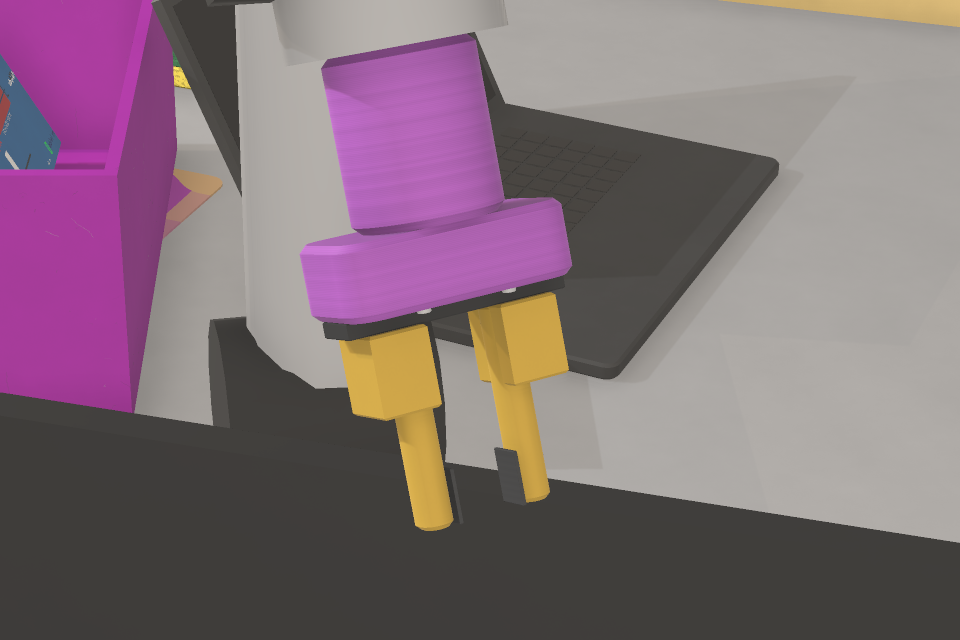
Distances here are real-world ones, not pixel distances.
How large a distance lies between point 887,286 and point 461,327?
31.1 cm

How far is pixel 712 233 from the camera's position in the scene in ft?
5.345

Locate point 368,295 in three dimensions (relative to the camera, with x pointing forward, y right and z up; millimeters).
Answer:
(775, -38, 8)

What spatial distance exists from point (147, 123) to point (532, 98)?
1.434ft

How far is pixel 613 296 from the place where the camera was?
154.4cm

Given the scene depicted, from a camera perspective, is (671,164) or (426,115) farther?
(671,164)

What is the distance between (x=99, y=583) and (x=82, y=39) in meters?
0.673

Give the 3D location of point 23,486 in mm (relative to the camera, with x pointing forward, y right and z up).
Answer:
(1115, -224, -82)

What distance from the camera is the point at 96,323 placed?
137.4cm

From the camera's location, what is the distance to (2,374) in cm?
138.9

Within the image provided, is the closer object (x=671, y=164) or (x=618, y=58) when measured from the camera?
(x=671, y=164)

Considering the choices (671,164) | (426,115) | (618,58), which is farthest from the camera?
(618,58)

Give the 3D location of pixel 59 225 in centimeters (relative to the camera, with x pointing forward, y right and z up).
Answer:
(134.1, -24.8, 5.6)

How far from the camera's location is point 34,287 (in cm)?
136.0

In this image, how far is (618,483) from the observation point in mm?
1365

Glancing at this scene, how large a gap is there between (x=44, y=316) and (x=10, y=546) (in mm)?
263

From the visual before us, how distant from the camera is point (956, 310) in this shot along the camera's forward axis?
156.2 centimetres

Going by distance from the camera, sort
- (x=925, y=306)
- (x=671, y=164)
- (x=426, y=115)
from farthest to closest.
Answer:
(x=671, y=164) → (x=925, y=306) → (x=426, y=115)

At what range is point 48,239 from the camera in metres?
1.345

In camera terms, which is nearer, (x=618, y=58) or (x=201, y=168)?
(x=201, y=168)

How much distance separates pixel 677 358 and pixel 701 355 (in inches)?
0.66

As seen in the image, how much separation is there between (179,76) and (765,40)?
1.676ft

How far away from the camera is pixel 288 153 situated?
1.118 m
